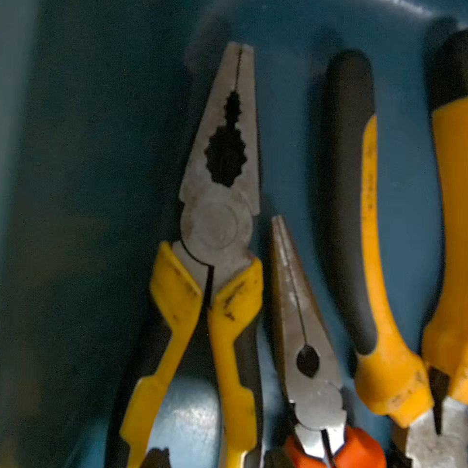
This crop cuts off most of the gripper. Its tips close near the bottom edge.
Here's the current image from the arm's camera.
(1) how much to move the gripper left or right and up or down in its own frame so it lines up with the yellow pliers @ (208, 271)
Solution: 0.003 meters left and 0.049 meters up.
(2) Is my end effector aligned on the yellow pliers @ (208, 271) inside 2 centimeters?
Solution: No.
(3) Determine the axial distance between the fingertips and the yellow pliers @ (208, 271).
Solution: 0.019 meters forward.
